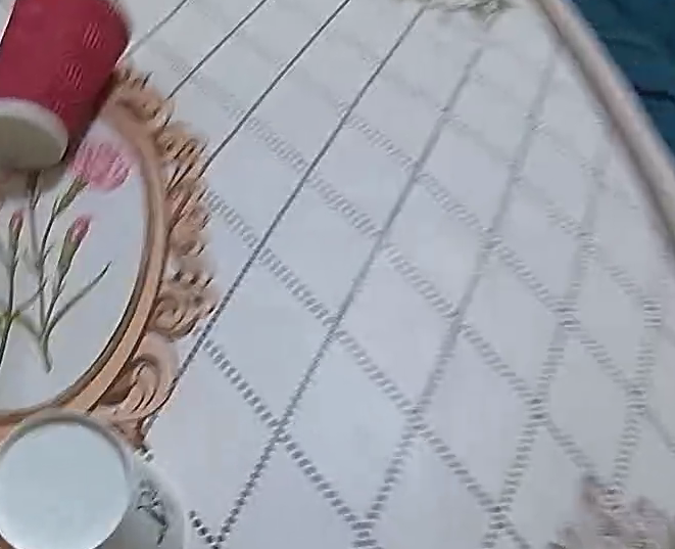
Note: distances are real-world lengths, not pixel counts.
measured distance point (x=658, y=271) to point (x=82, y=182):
36.5 centimetres.
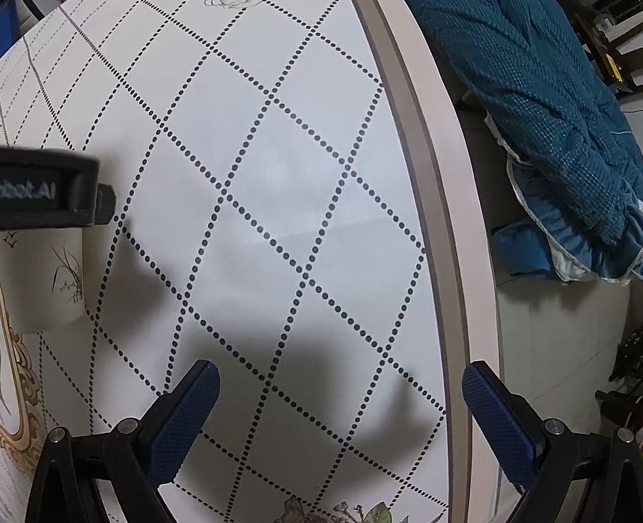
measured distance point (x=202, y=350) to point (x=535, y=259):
83.6 centimetres.
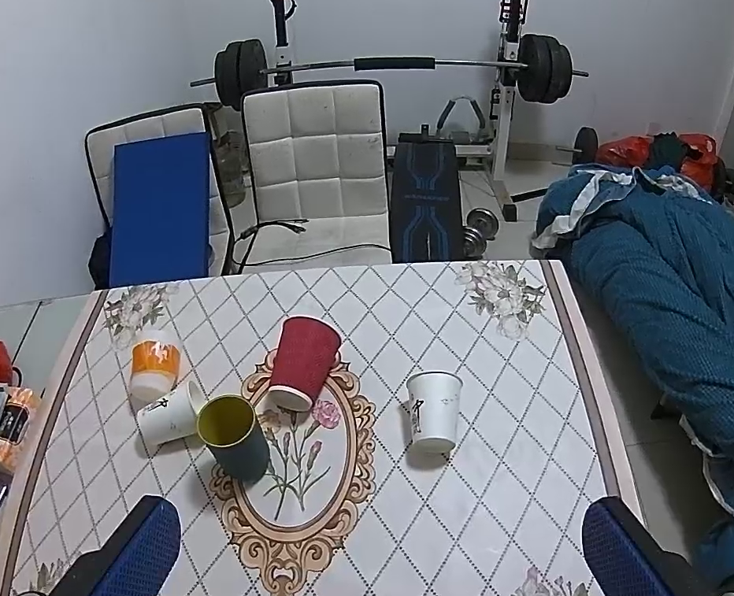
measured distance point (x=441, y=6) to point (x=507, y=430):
204.7 centimetres.
